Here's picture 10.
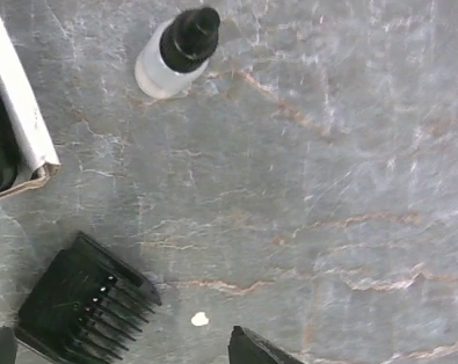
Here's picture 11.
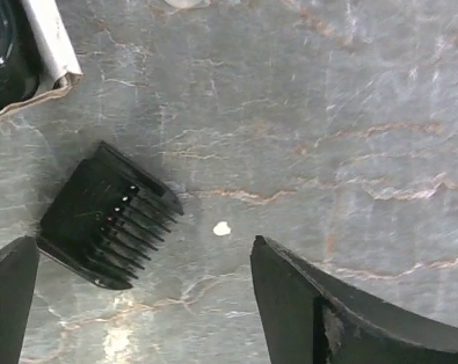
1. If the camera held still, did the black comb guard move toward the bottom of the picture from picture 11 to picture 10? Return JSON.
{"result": "yes"}
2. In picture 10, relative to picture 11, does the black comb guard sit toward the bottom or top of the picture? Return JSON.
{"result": "bottom"}
